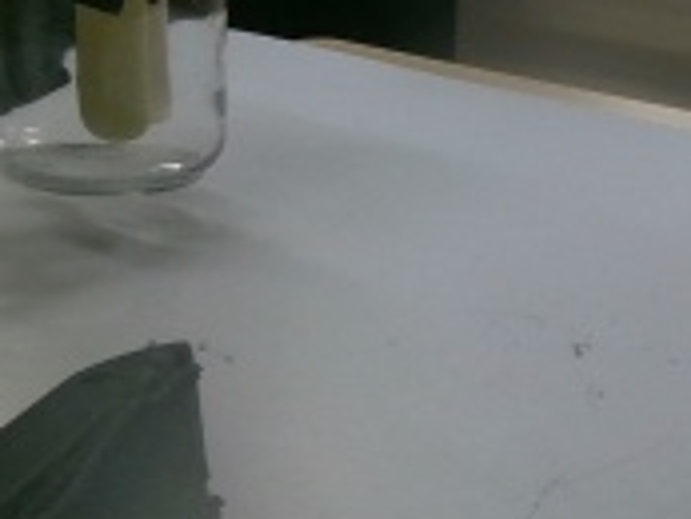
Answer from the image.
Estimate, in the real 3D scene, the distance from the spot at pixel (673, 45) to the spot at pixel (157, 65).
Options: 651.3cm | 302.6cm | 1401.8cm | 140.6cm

140.6cm

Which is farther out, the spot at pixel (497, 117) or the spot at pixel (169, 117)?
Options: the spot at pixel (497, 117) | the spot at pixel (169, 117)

the spot at pixel (497, 117)

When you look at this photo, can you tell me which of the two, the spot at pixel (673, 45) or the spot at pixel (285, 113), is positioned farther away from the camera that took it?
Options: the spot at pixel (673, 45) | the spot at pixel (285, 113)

the spot at pixel (673, 45)

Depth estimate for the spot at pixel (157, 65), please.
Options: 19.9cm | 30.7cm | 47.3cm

30.7cm

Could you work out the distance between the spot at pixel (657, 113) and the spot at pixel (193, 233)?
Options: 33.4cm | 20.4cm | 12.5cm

33.4cm

